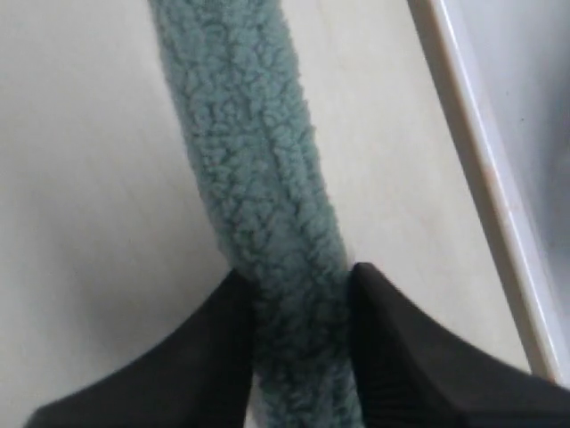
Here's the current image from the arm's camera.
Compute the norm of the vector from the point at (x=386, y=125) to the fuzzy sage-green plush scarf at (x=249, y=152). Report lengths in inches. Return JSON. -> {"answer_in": 1.7}
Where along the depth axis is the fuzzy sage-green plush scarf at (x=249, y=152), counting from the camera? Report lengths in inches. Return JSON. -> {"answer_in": 4.2}
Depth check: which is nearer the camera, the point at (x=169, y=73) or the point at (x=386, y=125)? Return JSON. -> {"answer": "point at (x=169, y=73)"}
